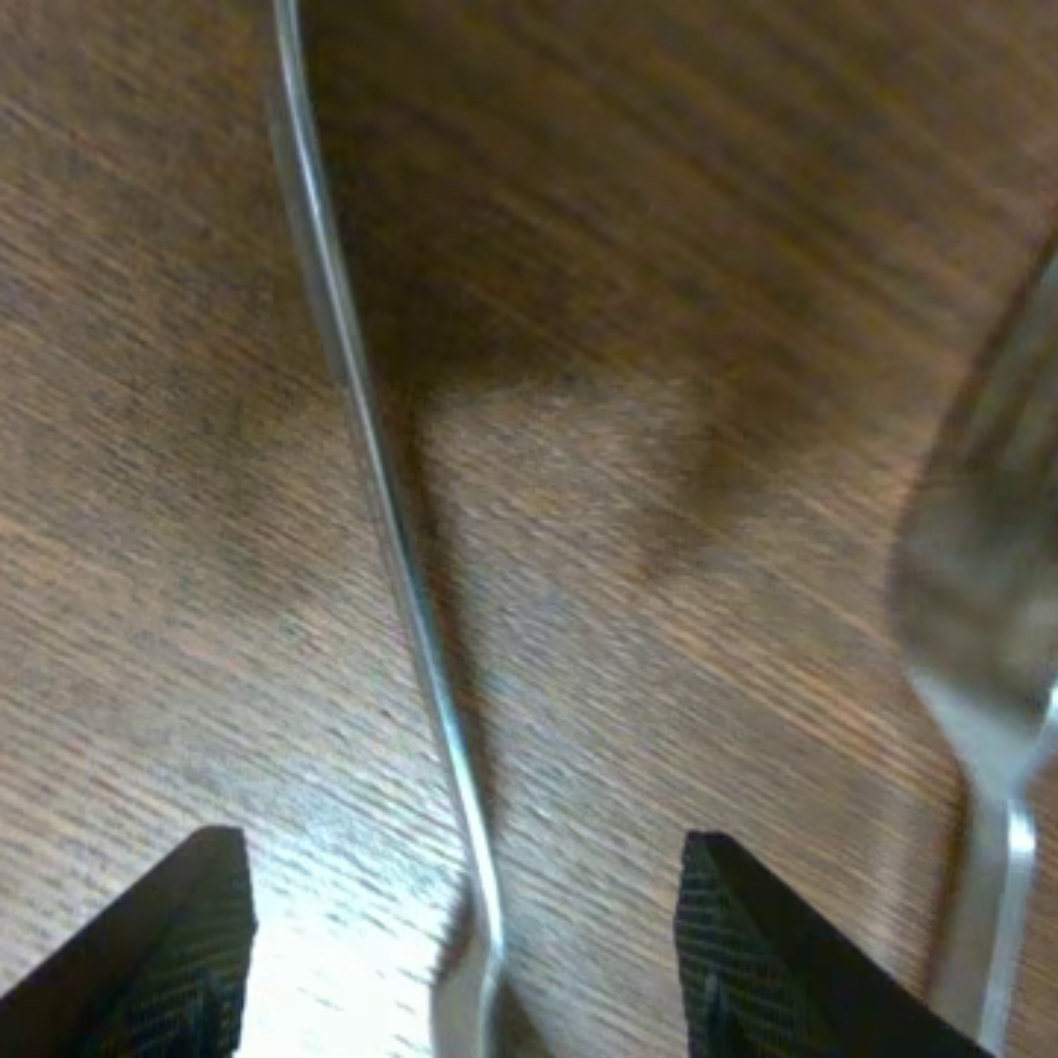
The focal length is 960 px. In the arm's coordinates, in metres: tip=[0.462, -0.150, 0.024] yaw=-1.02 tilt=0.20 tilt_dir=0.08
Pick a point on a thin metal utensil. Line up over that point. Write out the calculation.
Thin metal utensil: at (1021, 512)
Going straight down, the gripper lands at: (430, 724)
Error right in the picture ≈ 0.078 m
Error up in the picture ≈ 0.028 m
Picture right, in the arm's axes = (cos(yaw), sin(yaw)) = (cos(-1.02), sin(-1.02)) = (0.523, -0.852)
Picture up, in the arm's axes = (-sin(yaw), cos(yaw)) = (0.852, 0.523)
Move = error right · picture right + error up · picture up = 0.078 · (0.523, -0.852) + 0.028 · (0.852, 0.523) = (0.065, -0.052) m
Goal = tip + move = (0.462, -0.150) + (0.065, -0.052) = (0.527, -0.202) m
Length of the move = √(0.065² + (-0.052)²) = 0.083 m
Lined up before the move (within 0.02 m)? 0.083 ≥ 0.02, so no
